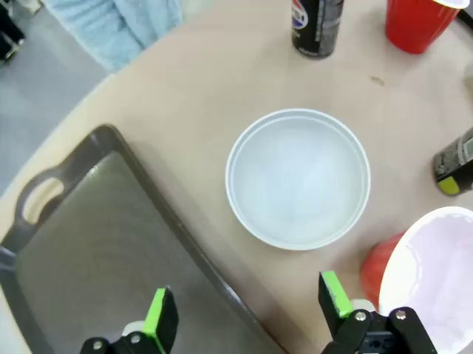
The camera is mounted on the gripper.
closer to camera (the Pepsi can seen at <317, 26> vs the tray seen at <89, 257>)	The Pepsi can
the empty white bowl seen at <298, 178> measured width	111 mm
